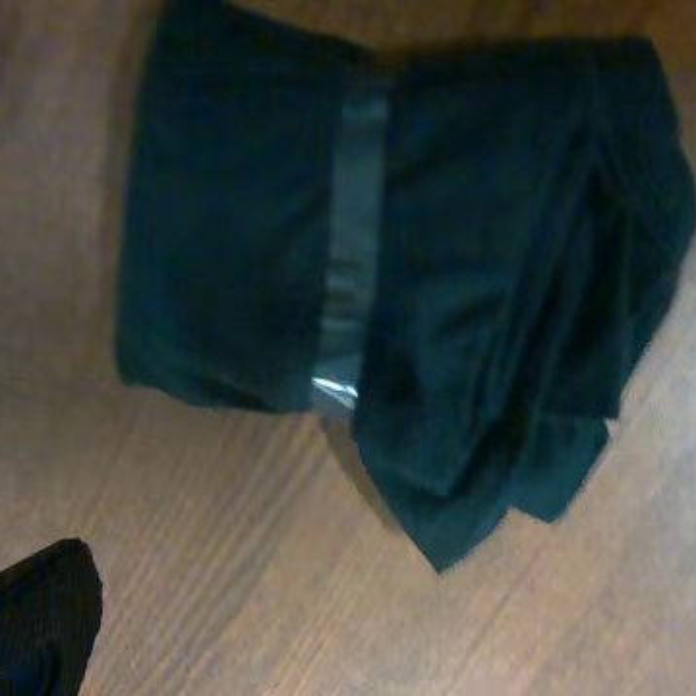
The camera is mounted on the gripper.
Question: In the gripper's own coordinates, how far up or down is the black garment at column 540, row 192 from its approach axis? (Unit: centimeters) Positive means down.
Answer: -3.8

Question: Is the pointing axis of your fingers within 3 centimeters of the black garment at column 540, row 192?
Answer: No.

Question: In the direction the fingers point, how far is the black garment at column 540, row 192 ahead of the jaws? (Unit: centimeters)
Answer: 10.0

